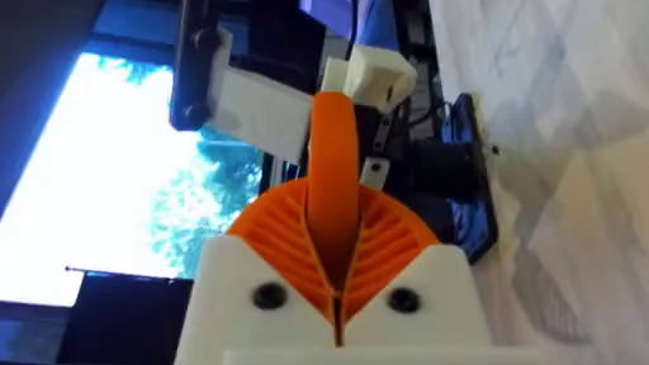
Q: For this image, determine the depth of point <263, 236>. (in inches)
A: 5.6 in.
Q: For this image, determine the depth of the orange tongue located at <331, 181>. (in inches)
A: 6.0 in.
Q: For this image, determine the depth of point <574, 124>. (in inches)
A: 13.7 in.
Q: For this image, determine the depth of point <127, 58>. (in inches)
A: 125.7 in.
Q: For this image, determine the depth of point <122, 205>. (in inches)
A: 105.1 in.
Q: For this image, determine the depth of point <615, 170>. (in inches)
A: 11.8 in.
